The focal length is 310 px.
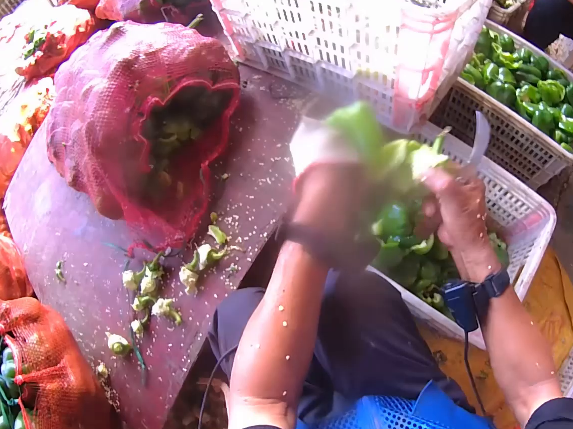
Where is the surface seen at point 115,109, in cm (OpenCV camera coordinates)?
(-30.1, -18.1, 45.0)

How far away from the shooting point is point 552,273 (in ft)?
2.111

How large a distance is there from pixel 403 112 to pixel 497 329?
0.380 meters

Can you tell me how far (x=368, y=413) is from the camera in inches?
11.82

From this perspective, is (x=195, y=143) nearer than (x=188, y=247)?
No

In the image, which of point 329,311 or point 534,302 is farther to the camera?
point 534,302

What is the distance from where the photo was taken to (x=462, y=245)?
0.330 meters

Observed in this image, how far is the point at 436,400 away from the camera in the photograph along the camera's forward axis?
310 millimetres

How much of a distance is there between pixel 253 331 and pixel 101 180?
1.284 feet

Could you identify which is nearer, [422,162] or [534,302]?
[422,162]

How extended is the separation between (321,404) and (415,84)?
52.3 cm

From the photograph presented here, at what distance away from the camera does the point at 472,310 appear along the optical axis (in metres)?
0.312

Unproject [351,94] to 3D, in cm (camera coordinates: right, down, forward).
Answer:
(11.4, -23.1, 55.0)

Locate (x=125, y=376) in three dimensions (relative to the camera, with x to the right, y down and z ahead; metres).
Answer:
(-0.370, 0.327, 0.539)

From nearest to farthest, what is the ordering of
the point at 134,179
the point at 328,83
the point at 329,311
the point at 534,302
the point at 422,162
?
1. the point at 422,162
2. the point at 329,311
3. the point at 134,179
4. the point at 328,83
5. the point at 534,302

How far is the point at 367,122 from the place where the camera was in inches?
12.73

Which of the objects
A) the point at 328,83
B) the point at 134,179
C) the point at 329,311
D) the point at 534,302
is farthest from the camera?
the point at 534,302

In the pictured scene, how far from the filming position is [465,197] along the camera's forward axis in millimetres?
313

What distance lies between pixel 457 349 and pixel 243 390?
0.647 meters

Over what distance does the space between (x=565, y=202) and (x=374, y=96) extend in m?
0.759

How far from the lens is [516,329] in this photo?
0.285 meters

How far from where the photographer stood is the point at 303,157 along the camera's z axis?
36.5 centimetres

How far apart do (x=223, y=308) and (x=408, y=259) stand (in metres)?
0.374
